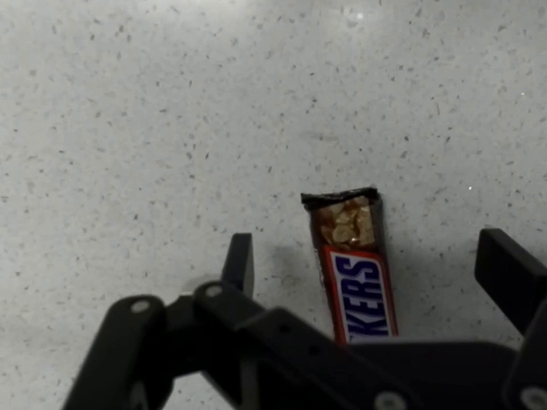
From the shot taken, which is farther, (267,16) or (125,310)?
(267,16)

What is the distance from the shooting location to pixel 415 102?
19.1 cm

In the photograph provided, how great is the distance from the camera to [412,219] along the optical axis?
0.20 meters

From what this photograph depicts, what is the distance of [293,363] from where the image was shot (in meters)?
0.08

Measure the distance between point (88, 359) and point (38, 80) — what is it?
6.23 inches

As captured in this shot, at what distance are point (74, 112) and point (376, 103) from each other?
0.467 feet

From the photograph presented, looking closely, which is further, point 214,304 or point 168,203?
point 168,203

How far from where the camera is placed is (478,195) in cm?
19.5

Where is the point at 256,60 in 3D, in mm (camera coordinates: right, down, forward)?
(-8, -67, 192)

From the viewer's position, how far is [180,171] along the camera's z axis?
0.20m

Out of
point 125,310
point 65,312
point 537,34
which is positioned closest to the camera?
point 125,310

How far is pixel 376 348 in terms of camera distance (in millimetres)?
94

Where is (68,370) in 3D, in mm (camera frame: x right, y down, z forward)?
(-108, 87, 223)

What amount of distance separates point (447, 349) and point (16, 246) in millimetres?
208

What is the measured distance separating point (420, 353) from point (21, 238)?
20.1cm

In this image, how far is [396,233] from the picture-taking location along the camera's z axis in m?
0.20

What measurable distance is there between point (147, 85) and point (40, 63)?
5.1 centimetres

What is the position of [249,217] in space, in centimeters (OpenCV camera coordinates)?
(-1.1, 0.6, 20.4)

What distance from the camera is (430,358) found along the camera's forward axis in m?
0.09

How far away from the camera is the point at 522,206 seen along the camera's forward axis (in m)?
0.20

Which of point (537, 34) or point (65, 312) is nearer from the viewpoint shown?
point (537, 34)

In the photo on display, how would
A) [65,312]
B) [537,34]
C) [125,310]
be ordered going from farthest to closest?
[65,312] > [537,34] > [125,310]

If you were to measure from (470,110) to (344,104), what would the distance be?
5.8 cm
